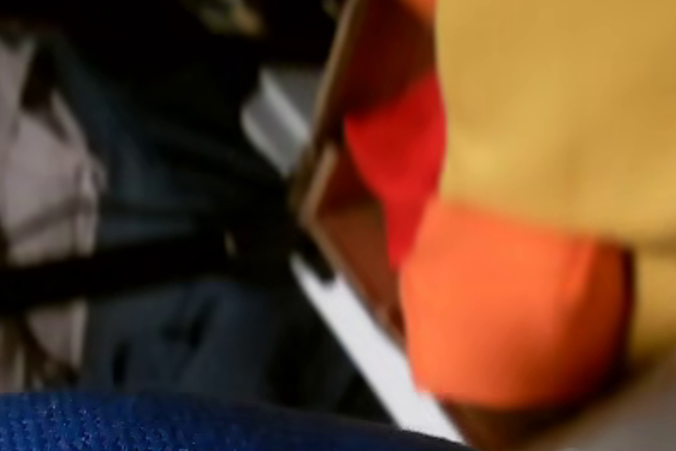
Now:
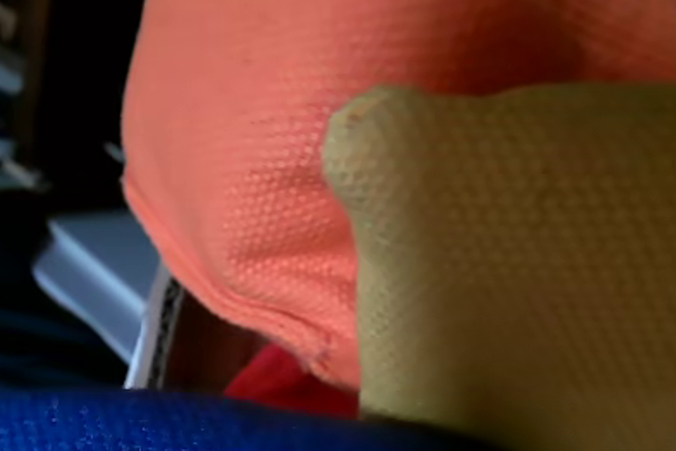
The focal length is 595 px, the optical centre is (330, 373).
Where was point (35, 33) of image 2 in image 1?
out of view
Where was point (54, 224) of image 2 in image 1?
[264, 72]
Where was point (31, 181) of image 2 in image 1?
[253, 26]
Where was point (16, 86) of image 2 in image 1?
out of view
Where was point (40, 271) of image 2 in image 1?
[247, 115]
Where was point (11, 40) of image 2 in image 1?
out of view
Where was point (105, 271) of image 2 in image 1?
[300, 119]
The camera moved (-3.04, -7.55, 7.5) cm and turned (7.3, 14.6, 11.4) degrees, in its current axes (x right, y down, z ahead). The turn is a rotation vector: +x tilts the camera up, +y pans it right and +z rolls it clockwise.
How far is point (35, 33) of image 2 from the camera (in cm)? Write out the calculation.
Same point in image 1: out of view, so can't triangulate
Depth by eye ≈ 62.0 cm
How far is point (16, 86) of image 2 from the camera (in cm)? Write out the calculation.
Same point in image 1: out of view, so can't triangulate
Depth by eye ≈ 61.7 cm
